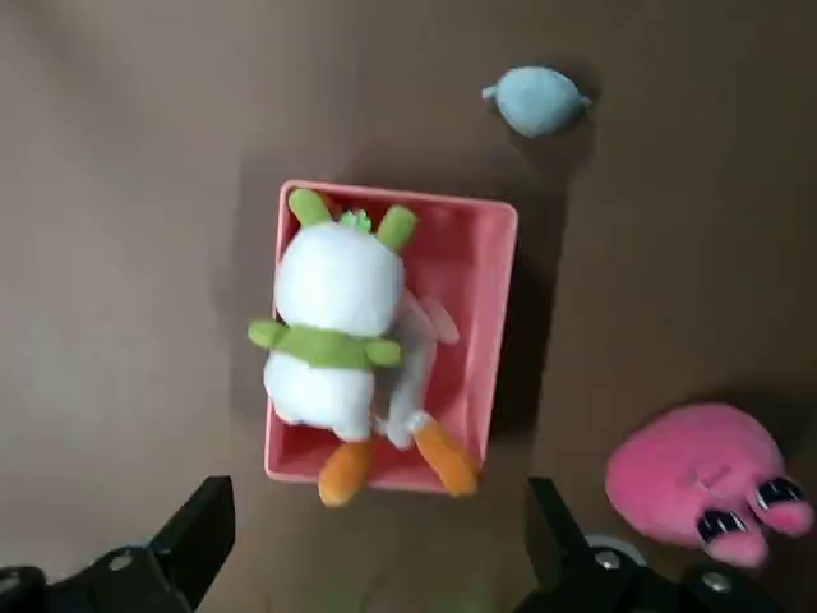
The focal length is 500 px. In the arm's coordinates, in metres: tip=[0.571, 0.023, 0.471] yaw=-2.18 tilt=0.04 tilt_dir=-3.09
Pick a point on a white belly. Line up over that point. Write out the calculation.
White belly: at (329, 399)
Spot straight below the gripper: (394, 312)
Offset right in the picture ≈ -0.062 m
Offset up in the picture ≈ -0.076 m
Picture right, in the arm's axes = (cos(yaw), sin(yaw)) = (cos(-2.18), sin(-2.18)) = (-0.572, -0.820)
Picture up, in the arm's axes = (-sin(yaw), cos(yaw)) = (0.820, -0.572)
Move = offset right × picture right + offset up × picture up = -0.062 × (-0.572, -0.820) + (-0.076) × (0.820, -0.572) = (-0.027, 0.094) m
Target = tip + move = (0.571, 0.023) + (-0.027, 0.094) = (0.544, 0.117) m
Distance to move = √((-0.027)² + 0.094²) = 0.098 m
Lined up already (within 0.02 m)? 0.098 ≥ 0.02, so no
